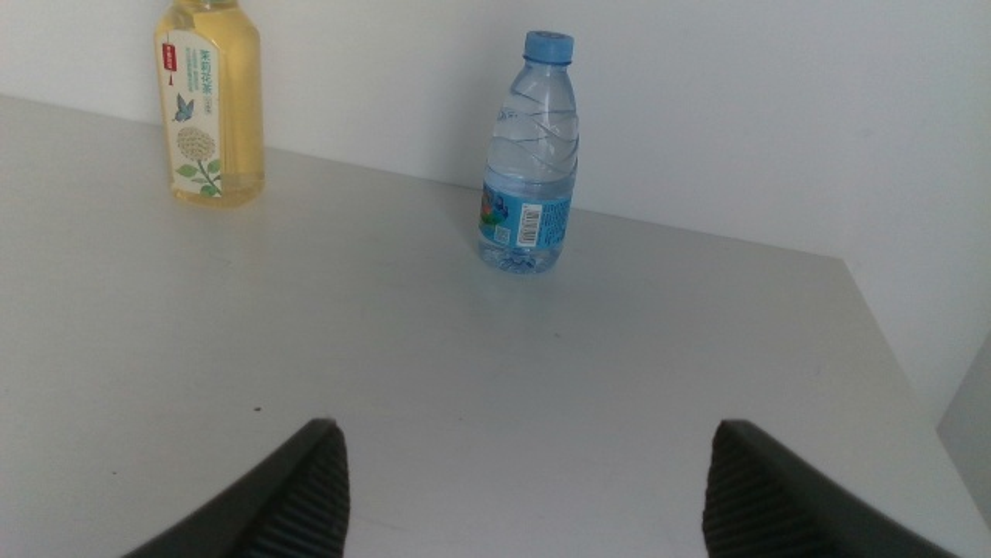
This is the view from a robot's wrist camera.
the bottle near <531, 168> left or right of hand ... Right
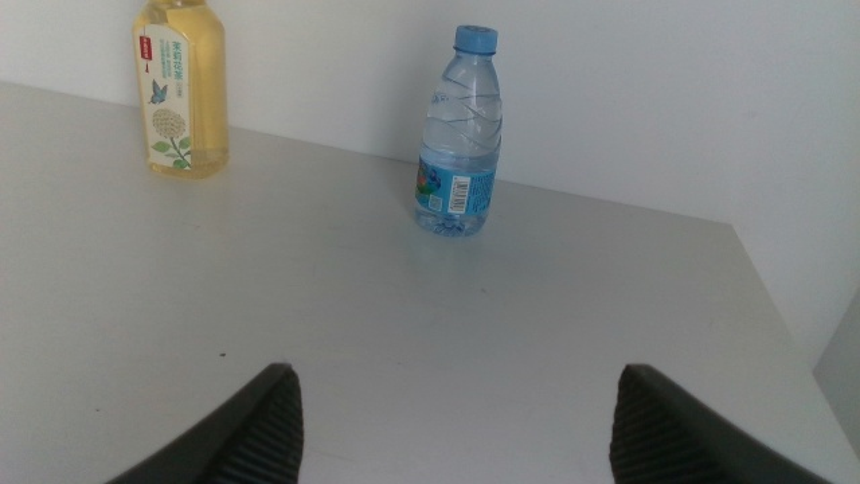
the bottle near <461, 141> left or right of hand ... Right
